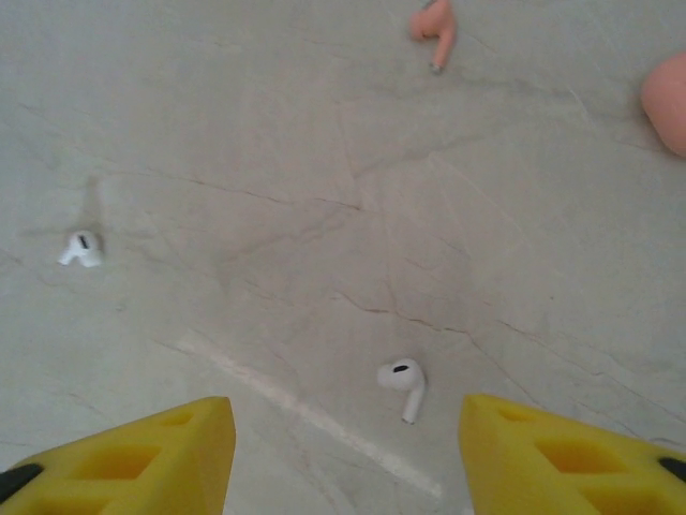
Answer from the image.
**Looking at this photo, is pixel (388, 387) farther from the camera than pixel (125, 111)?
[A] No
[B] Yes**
A

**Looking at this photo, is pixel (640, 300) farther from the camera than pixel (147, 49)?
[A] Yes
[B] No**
B

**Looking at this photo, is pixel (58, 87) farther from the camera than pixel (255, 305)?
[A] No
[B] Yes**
B

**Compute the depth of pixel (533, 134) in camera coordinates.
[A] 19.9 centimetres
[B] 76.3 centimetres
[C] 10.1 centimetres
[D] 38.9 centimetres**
A

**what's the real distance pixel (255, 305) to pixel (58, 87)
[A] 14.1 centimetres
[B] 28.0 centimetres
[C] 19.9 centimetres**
C

